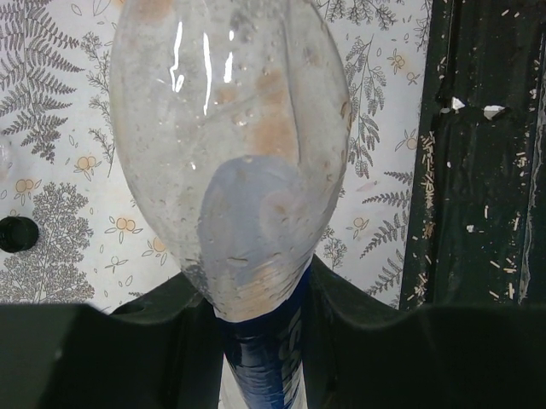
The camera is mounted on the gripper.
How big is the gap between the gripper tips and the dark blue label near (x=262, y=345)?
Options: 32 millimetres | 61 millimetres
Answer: 61 millimetres
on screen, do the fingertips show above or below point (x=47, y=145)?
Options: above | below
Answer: below
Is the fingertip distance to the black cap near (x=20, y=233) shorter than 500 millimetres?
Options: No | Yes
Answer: Yes
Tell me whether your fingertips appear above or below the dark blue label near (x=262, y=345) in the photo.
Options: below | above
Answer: above
